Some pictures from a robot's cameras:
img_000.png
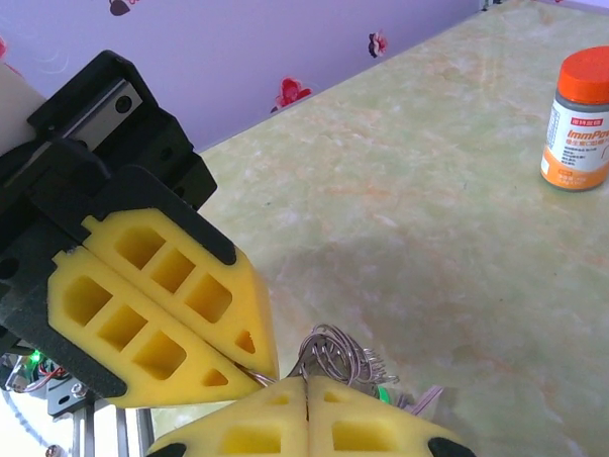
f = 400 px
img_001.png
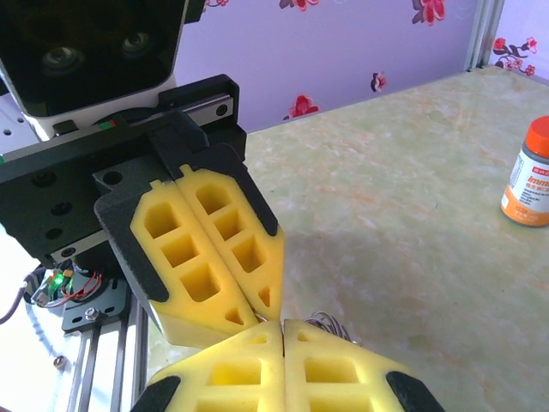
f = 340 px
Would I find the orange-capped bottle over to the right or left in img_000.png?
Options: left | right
right
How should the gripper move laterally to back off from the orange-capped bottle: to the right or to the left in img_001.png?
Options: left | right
left
